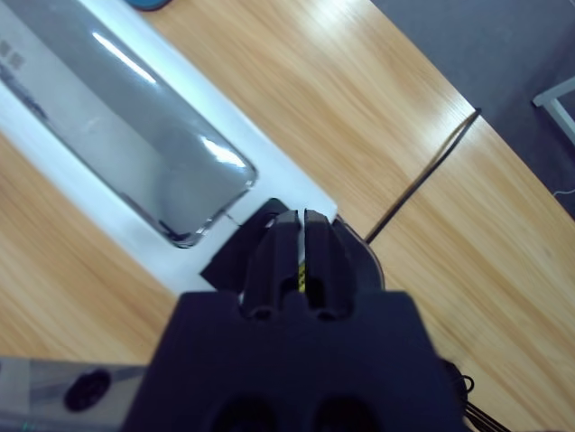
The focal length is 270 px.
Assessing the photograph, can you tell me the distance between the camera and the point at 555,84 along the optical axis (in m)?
1.346

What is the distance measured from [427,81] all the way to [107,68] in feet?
1.332

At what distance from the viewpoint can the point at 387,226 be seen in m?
0.358

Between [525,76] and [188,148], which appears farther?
[525,76]

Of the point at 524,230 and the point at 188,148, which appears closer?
the point at 188,148

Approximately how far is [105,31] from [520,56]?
1.903 metres

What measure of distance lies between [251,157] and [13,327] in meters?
0.368

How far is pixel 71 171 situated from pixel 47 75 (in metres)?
0.043

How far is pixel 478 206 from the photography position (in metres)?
0.377

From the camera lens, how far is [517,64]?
132.7 centimetres

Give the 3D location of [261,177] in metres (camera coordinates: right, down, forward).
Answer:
(-0.012, -0.018, 0.125)

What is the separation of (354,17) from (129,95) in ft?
1.253

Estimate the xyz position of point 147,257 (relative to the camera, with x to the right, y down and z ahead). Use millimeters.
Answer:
(-63, 18, 121)

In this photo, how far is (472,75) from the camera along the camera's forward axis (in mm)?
1284

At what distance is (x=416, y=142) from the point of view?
37.6 cm

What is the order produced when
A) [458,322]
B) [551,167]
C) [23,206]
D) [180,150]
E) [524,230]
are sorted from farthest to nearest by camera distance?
[551,167]
[524,230]
[458,322]
[23,206]
[180,150]

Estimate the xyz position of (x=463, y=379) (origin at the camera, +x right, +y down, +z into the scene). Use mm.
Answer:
(238, 220, 343)

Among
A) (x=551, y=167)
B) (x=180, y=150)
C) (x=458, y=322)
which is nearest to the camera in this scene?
(x=180, y=150)

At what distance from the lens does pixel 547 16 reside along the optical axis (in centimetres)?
139.9

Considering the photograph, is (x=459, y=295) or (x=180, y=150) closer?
(x=180, y=150)

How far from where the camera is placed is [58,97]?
11.9 cm

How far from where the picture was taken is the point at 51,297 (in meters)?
0.300

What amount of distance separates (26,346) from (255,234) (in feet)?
1.170
